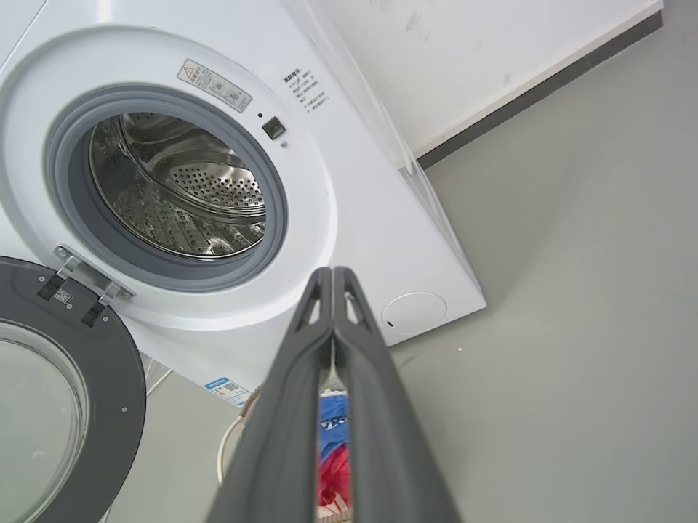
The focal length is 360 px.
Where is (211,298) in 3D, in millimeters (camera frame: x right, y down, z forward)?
(-242, 64, 615)

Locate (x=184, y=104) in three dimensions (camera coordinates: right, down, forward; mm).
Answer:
(-194, -184, 406)

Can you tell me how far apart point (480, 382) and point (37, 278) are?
0.700m

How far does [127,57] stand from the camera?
0.369 meters

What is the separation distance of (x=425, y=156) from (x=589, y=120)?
39.8cm

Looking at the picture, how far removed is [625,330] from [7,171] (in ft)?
2.900

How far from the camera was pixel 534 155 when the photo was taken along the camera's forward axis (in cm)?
85.9

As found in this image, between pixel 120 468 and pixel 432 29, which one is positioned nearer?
pixel 120 468

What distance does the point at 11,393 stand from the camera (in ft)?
1.485

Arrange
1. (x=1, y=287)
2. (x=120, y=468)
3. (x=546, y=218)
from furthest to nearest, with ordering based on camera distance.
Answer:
(x=546, y=218), (x=120, y=468), (x=1, y=287)

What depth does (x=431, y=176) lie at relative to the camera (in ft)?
3.469

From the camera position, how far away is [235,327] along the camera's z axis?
64.0cm

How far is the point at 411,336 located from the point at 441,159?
2.009 feet

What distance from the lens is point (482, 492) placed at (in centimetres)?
48.9

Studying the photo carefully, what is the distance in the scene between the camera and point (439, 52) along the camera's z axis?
89.4cm

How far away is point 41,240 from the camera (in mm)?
528

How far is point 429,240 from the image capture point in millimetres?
530

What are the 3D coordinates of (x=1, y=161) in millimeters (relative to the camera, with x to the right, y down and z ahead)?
(-462, -133, 434)

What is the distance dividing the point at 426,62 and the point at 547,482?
0.904m

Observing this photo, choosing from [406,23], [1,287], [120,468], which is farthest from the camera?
[406,23]

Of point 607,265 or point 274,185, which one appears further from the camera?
point 607,265

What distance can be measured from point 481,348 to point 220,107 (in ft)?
1.783

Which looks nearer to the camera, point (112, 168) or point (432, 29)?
point (112, 168)
